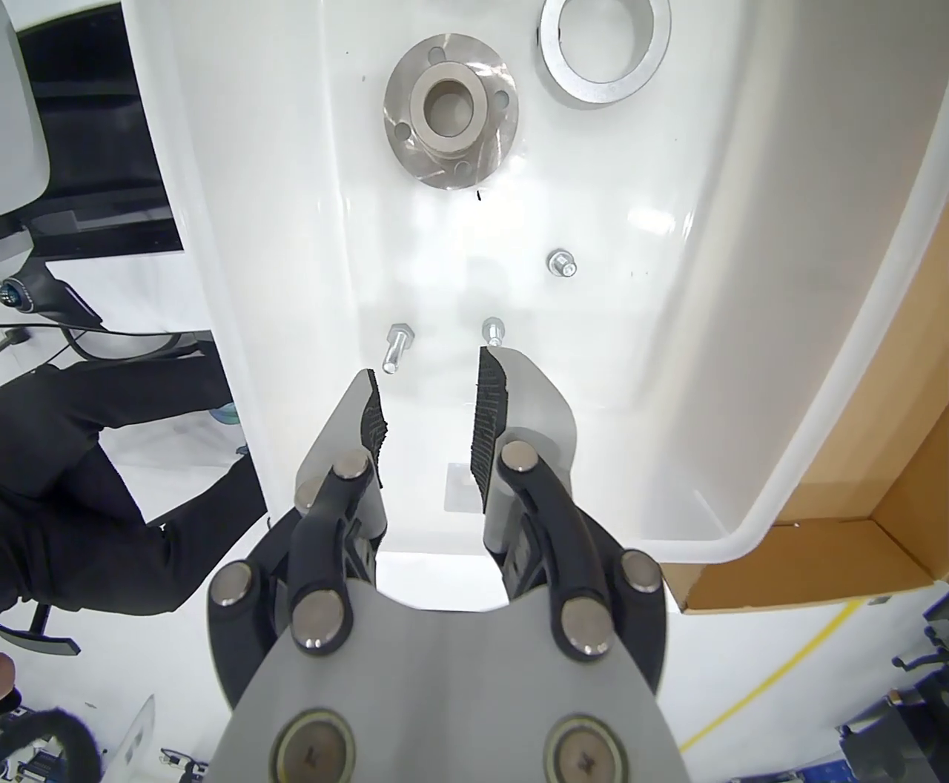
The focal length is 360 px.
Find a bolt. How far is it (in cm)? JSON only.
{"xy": [394, 346], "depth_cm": 20.4}
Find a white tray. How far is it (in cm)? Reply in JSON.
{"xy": [778, 483], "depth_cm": 12.3}
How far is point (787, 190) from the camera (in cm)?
12.9
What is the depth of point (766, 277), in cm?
13.8
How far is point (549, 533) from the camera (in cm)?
7.1
